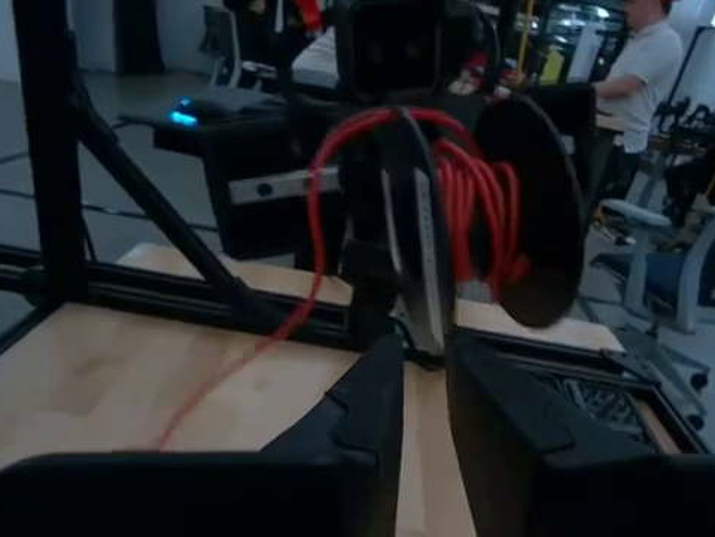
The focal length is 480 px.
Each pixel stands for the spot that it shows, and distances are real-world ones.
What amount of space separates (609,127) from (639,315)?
0.97 metres

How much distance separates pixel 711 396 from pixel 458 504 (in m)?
2.30

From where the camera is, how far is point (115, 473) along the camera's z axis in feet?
0.12

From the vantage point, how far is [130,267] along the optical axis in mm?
627

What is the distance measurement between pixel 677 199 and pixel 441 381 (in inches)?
151.95

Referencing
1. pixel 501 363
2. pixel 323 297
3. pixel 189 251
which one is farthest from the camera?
pixel 323 297

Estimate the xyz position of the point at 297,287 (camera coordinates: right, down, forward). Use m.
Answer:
(-0.084, 0.026, 0.688)

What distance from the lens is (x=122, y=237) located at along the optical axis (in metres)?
2.40

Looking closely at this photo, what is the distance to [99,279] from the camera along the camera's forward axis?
1.983 feet

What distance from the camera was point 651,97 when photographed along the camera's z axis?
2.37 m

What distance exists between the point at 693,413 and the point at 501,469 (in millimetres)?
2302

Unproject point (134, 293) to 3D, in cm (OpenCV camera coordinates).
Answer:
(-26.8, 3.0, 59.4)

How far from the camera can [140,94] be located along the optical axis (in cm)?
436.7

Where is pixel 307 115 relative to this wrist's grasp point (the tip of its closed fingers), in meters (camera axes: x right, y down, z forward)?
(-0.038, -0.088, 0.112)

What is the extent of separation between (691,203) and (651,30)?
1.77 meters

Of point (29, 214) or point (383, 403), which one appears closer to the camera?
point (383, 403)

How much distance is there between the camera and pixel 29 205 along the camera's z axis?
8.097 ft

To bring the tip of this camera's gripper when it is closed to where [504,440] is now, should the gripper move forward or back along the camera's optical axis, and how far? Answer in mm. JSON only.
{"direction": "back", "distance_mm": 39}

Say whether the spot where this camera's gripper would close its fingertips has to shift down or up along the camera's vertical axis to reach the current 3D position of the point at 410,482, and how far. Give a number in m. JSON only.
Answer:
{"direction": "down", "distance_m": 0.170}

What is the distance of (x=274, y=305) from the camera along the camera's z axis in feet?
2.00

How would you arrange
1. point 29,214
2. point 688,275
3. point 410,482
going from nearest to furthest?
1. point 410,482
2. point 688,275
3. point 29,214

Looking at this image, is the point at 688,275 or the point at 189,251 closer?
the point at 189,251

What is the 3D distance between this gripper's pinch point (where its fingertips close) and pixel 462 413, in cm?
2.2

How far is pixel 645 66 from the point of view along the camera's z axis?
230.5 cm

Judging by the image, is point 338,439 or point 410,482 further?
point 410,482

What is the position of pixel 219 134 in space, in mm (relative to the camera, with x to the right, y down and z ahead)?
(-58, -56, 206)

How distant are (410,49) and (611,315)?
8.694ft
